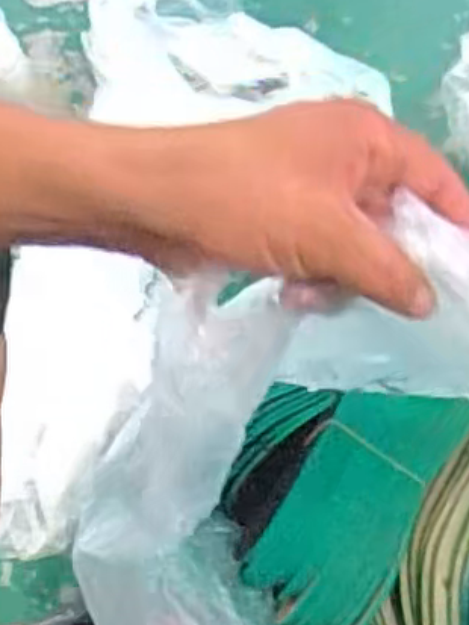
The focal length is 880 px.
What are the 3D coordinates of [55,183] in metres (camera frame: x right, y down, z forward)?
(-0.057, -0.039, 0.296)

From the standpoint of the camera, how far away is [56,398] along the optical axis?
71.3cm

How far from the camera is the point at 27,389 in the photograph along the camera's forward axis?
684 millimetres

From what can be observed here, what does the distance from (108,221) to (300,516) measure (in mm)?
420

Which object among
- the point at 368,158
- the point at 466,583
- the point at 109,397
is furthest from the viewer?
the point at 109,397

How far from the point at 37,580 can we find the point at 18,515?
0.068 metres

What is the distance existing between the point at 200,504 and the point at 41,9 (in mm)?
935

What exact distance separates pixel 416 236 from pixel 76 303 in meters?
0.417

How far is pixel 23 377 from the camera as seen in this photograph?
0.676m

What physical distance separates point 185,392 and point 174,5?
0.761m

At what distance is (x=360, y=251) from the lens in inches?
11.96

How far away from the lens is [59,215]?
0.985 feet

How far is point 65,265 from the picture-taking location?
0.653 metres

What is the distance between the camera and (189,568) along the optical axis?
0.698 m

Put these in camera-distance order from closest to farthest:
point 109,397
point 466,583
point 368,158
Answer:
point 368,158 → point 466,583 → point 109,397

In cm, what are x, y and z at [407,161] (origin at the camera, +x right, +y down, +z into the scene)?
(6.1, -5.2, 31.5)

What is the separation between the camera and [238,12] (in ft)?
3.399

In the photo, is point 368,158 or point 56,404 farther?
point 56,404

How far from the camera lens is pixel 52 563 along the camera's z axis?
0.735 meters

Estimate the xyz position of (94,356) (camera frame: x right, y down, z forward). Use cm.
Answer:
(-11.2, 3.8, 72.5)

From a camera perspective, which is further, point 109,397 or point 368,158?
point 109,397

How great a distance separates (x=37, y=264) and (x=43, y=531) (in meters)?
0.221
